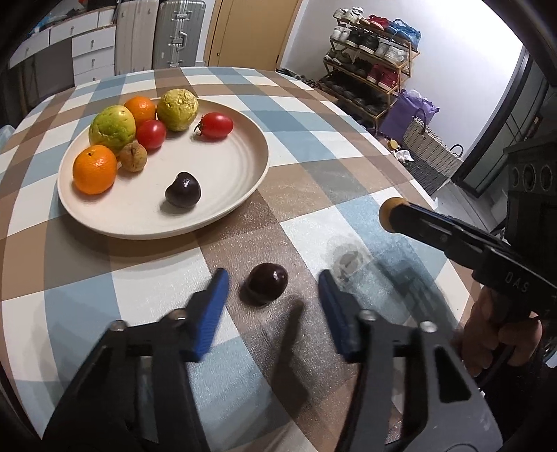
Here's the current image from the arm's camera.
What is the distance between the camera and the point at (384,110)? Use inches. 57.5
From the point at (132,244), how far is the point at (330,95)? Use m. 2.059
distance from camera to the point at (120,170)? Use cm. 17.7
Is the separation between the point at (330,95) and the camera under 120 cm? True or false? False.
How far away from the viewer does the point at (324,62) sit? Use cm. 170.1
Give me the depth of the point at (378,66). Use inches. 50.5
